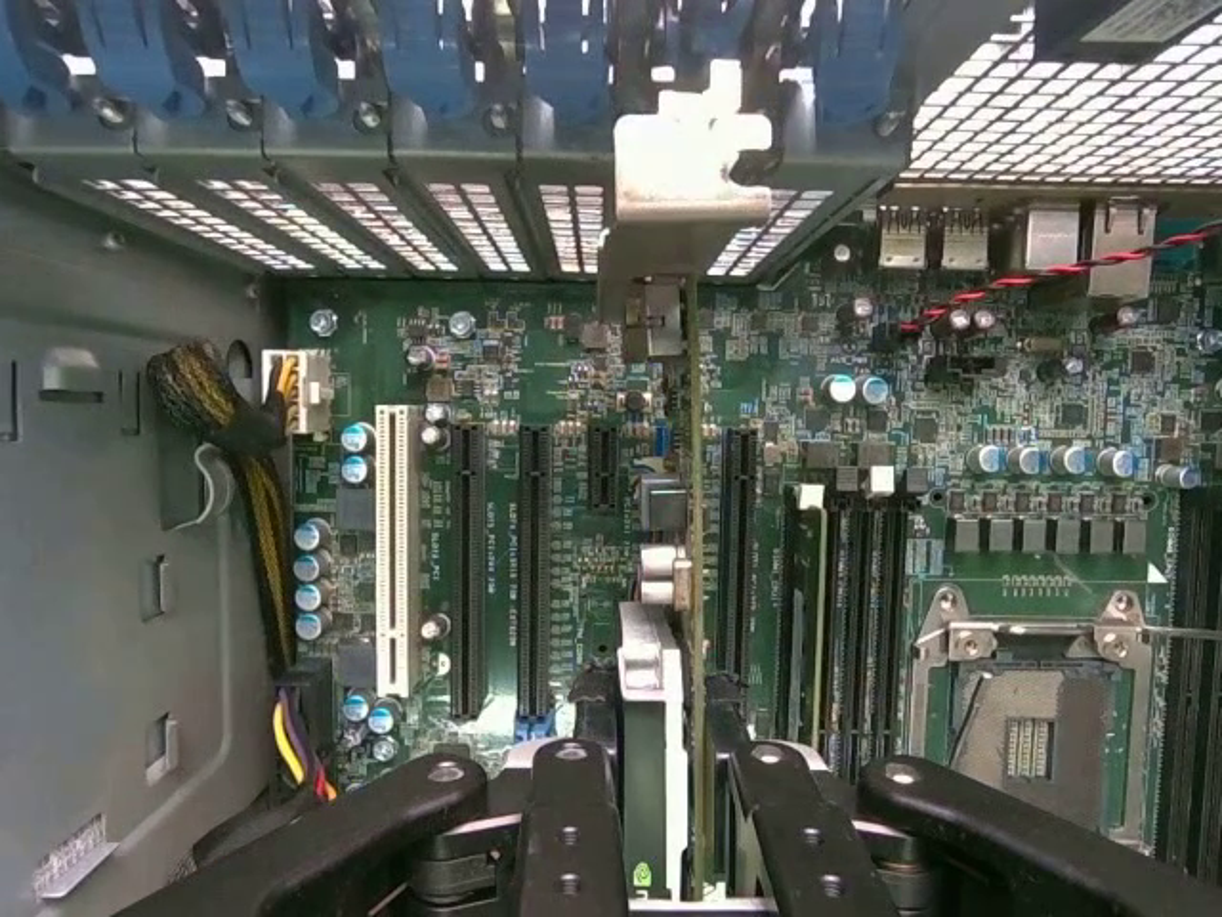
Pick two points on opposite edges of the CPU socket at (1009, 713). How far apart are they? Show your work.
Real size ~ 7.8 cm
Endpoints: (907, 709), (1148, 719)
Size in pixels = sqrt((1148 - 907)**2 + (719 - 709)**2) = 241 px
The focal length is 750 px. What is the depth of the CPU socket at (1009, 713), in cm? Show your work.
Distance = focal length * real size / size in pixels = 750 * 7.8 / 241 = 24.3 cm
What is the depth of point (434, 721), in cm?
23.5
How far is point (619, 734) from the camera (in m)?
0.128
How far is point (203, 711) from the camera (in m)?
0.195
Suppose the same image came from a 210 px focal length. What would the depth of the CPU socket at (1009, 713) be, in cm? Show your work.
Distance = focal length * real size / size in pixels = 210 * 7.8 / 241 = 6.8 cm
